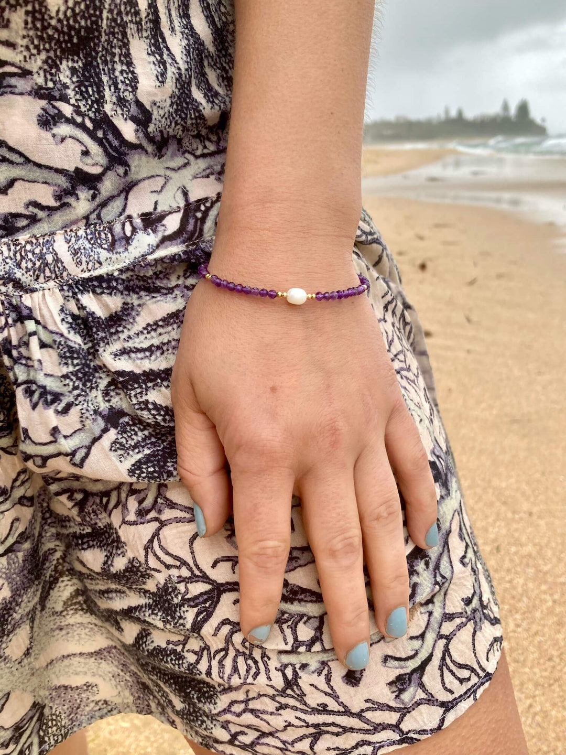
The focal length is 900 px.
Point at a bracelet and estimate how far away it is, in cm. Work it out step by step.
Position in the image: (289, 293)
Endpoints: (200, 274), (363, 292)
Apparent size = √((363 - 200)² + (292 - 274)²) = 164 px
Real size ≈ 6.3 cm
Depth = focal length · real size / apparent size = 900 · 6.3 / 164 = 34.6 cm
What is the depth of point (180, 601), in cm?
36.9
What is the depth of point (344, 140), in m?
0.352
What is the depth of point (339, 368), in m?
0.343
